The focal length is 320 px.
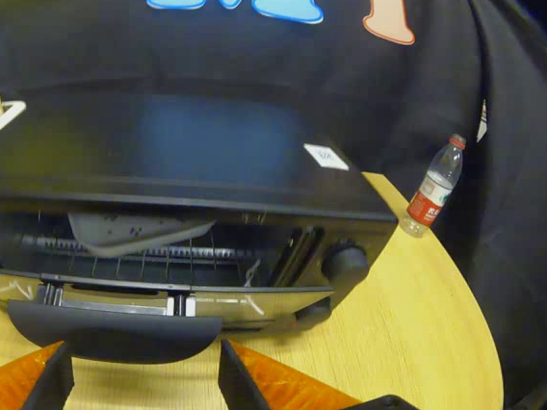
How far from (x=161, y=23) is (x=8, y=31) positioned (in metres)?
0.304

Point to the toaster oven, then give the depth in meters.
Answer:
(164, 208), 0.166 meters

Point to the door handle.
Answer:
[114,335]

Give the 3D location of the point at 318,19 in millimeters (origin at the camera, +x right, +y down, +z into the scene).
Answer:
(150, -465, 593)

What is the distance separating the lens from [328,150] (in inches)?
11.44

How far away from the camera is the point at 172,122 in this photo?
0.267m

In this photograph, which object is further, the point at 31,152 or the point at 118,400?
the point at 118,400

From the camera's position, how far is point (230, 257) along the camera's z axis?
34.4 centimetres

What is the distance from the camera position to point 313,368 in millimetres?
304

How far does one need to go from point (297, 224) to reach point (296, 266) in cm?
5.9

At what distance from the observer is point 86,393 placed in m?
0.197

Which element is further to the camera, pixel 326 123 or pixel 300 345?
pixel 326 123

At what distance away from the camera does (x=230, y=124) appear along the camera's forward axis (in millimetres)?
290

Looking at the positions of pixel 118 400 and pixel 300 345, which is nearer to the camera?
pixel 118 400

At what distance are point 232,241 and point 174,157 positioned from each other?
0.167 meters

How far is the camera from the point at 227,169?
0.208 m

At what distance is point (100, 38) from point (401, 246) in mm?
706

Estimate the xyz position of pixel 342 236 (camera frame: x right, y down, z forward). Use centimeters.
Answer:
(5.0, 2.3, 21.9)

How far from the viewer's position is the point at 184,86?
58.5cm
